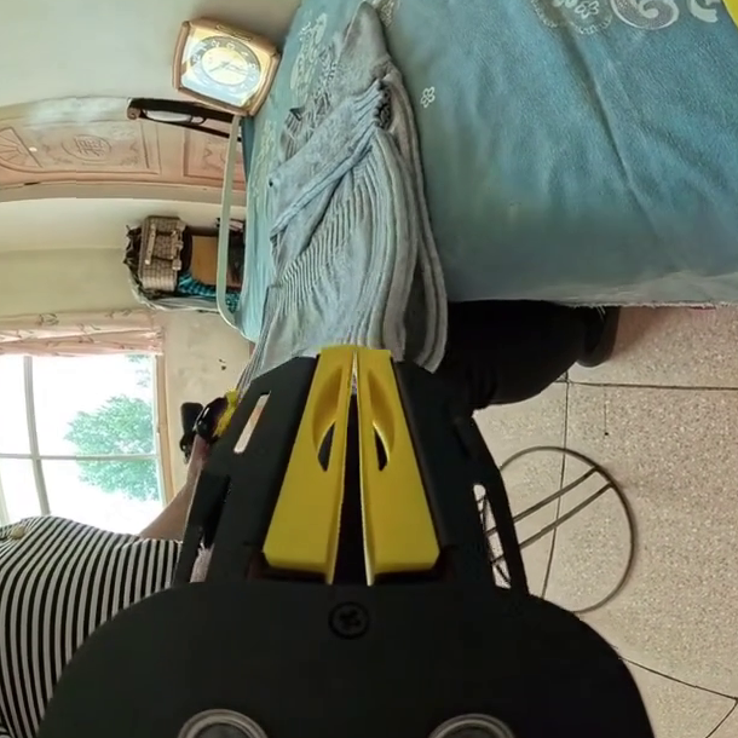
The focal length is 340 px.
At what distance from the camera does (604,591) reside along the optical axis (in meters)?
0.506

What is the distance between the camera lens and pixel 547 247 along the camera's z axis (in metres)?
0.179

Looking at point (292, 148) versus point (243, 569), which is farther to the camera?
point (292, 148)

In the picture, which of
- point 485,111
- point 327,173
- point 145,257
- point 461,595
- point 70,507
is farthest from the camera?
point 70,507

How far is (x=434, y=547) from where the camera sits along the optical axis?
6.2cm

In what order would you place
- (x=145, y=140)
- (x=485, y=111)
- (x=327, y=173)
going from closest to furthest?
(x=485, y=111) < (x=327, y=173) < (x=145, y=140)

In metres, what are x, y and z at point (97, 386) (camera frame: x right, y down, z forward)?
(-2.363, 0.172, 2.362)

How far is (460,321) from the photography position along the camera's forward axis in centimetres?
31.3

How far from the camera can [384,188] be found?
0.831 feet

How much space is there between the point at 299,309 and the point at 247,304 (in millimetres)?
533

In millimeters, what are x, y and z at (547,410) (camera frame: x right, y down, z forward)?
(382, 90, 664)

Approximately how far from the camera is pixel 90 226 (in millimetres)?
1761

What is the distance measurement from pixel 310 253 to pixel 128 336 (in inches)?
104.74

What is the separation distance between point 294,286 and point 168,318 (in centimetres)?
258.8

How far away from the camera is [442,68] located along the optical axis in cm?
21.2

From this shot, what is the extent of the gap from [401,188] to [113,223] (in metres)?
2.533

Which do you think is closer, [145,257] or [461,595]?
[461,595]

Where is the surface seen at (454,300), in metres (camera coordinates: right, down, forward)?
(0.079, -0.063, 0.303)

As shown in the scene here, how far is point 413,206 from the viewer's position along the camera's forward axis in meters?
0.234

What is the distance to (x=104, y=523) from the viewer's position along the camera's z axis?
2.439 meters

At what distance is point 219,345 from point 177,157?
170.0 centimetres

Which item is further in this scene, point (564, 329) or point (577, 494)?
point (577, 494)

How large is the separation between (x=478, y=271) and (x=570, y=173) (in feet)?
0.340
